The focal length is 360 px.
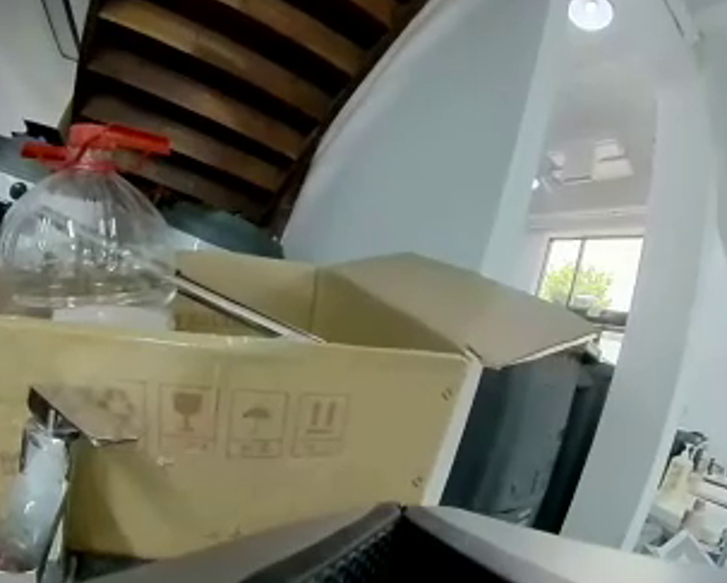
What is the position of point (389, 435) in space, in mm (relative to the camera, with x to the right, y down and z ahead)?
(26, 151, 358)

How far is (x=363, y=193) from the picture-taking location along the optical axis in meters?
1.433

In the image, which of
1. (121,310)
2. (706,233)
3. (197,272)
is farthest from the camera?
(706,233)

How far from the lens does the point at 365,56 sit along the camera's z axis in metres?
1.506

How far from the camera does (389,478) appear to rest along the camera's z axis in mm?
373

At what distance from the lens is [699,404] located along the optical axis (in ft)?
12.783

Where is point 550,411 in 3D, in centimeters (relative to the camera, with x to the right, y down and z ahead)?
(57.9, 36.5, 99.1)

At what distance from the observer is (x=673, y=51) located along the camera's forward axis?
1.069 metres

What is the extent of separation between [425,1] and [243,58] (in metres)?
0.808

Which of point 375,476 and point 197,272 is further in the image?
point 197,272

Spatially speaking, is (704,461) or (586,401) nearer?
(586,401)

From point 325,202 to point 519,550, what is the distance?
5.989ft

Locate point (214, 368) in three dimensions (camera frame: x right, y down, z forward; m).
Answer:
(-0.122, 0.061, 0.282)

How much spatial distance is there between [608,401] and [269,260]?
48.33 inches

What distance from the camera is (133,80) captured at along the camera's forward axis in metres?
1.461

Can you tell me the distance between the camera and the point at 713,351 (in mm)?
3919

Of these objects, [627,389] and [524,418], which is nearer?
[524,418]

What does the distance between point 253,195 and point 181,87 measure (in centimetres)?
73.5

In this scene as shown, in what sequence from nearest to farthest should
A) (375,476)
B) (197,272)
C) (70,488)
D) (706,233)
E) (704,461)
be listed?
1. (70,488)
2. (375,476)
3. (197,272)
4. (706,233)
5. (704,461)

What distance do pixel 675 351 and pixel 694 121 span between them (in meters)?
1.000

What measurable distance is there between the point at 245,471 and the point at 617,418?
1.286 m

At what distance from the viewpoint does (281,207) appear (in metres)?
2.143

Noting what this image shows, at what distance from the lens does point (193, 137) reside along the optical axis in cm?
179.3
